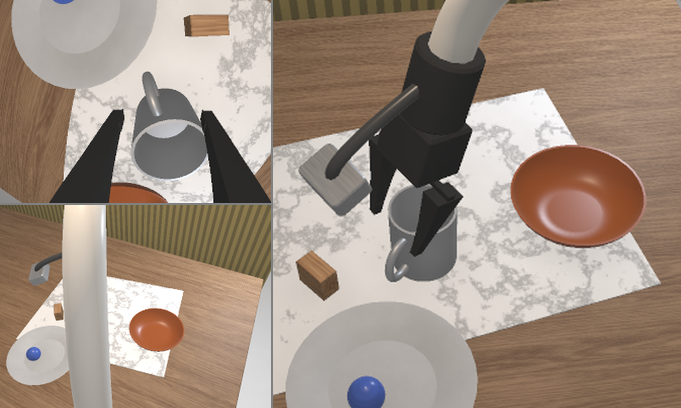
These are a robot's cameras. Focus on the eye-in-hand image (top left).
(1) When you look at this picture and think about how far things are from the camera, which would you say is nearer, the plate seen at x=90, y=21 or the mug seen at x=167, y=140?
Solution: Should be the plate.
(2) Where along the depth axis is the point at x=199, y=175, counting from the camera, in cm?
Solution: I'd estimate 28.8 cm.
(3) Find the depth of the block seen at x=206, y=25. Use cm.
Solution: It's 16.0 cm away.
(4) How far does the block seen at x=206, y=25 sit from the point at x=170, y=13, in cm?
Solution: approx 5.3 cm
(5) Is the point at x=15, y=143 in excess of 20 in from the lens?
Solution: Nope.
